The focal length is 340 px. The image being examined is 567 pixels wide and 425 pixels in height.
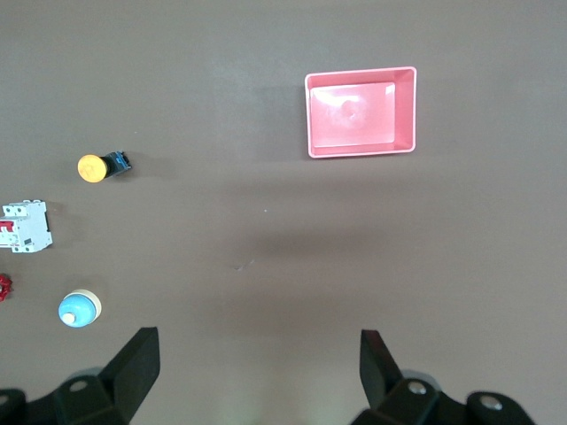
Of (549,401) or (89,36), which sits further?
(549,401)

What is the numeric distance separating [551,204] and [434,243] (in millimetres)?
193

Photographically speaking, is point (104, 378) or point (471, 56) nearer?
point (104, 378)

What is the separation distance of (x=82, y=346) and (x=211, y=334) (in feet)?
0.800

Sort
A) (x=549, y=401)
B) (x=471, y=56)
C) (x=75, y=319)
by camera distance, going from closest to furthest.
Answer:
(x=471, y=56), (x=75, y=319), (x=549, y=401)

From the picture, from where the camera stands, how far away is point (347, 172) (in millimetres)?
542

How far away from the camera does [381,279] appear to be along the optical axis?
583 mm

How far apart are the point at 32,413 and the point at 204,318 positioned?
0.527 metres

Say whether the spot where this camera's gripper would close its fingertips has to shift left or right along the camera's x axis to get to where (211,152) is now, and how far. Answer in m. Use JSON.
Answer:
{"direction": "left", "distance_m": 0.106}

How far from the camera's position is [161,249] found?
0.579 metres

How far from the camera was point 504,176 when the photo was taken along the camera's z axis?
1.765 ft

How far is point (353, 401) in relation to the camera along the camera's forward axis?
0.642 m

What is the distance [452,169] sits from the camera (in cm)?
53.7

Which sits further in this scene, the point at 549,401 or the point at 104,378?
the point at 549,401

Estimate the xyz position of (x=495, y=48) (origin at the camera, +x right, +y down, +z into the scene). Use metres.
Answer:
(0.306, -0.242, 0.495)

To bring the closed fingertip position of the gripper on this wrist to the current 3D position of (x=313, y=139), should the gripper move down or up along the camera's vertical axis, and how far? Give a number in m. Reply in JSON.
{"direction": "up", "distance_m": 0.175}

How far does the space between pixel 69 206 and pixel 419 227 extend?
0.580 meters

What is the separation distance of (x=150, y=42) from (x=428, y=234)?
1.725ft

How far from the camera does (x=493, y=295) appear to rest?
1.919ft

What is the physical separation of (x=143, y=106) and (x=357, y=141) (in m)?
0.334

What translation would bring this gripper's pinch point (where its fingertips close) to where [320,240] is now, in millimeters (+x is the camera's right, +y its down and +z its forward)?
(68, -16, 405)

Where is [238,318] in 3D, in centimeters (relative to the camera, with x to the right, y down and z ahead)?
(-8.3, 18.5, 60.6)

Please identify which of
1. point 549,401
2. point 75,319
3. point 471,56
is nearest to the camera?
point 471,56

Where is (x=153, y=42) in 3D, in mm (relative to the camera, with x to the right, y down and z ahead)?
(-196, -254, 504)

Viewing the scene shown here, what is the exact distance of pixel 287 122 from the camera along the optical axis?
0.527 meters

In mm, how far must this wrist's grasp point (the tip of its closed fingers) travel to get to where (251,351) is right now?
499

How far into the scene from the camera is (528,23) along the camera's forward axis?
486 millimetres
